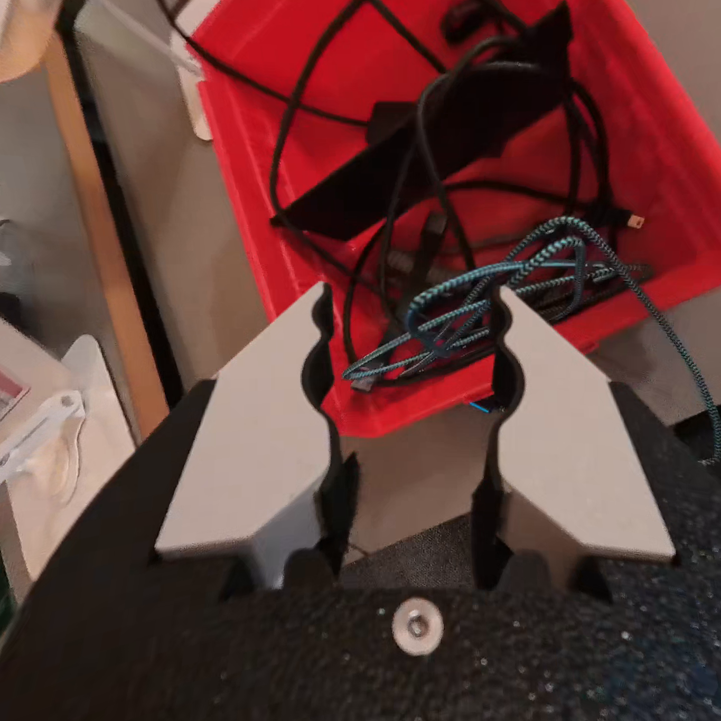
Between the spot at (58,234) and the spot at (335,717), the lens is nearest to the spot at (335,717).
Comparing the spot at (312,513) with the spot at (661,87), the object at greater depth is the spot at (661,87).
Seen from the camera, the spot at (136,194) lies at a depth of 51 cm.
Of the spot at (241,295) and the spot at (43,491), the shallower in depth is the spot at (241,295).
